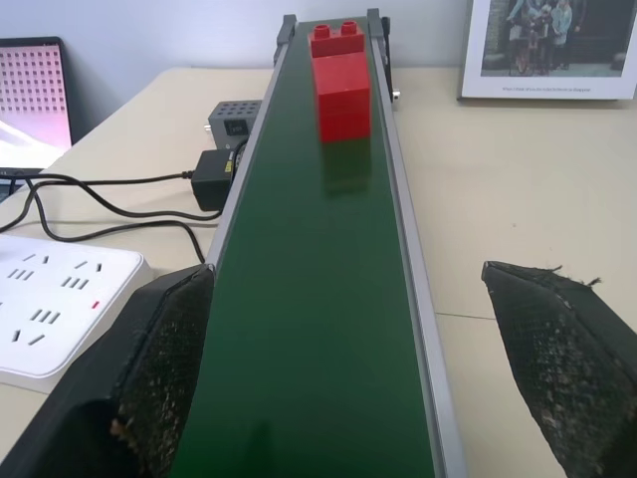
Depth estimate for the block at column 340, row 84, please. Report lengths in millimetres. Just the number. 231
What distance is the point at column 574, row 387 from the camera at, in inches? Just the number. 2.6
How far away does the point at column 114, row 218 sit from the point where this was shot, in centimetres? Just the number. 33.1
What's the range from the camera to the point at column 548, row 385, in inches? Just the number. 2.9
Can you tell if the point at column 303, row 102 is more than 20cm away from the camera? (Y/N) Y
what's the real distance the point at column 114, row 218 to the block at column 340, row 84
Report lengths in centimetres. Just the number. 22.4
